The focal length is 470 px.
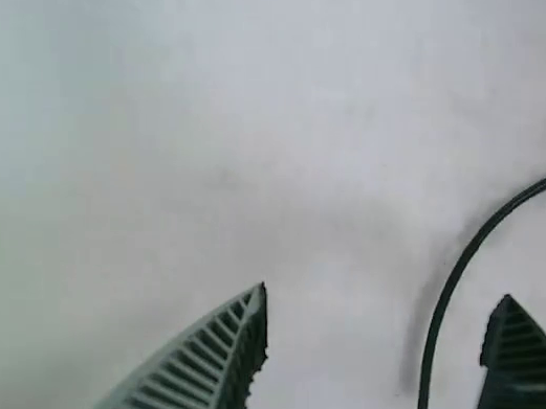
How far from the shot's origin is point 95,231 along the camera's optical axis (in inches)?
6.99

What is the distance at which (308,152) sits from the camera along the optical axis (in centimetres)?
17.1

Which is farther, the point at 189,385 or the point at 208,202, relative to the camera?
the point at 208,202

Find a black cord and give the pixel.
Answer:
(462, 268)

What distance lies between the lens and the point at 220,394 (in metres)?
0.09

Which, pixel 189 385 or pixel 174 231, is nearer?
pixel 189 385

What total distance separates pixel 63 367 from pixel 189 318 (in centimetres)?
4.7

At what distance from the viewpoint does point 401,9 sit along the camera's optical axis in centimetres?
17.2

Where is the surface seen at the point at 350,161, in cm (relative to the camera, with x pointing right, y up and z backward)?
(2.8, 1.5, -16.9)

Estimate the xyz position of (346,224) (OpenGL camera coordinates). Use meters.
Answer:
(0.026, -0.007, -0.166)

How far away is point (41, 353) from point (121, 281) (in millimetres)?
36

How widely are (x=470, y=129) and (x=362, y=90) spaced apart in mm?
40

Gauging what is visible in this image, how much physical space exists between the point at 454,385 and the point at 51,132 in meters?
0.17

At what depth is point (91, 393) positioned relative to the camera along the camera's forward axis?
167mm

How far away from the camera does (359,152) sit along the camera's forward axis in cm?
16.9

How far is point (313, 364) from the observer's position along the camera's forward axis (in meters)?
0.16

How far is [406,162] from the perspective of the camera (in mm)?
166
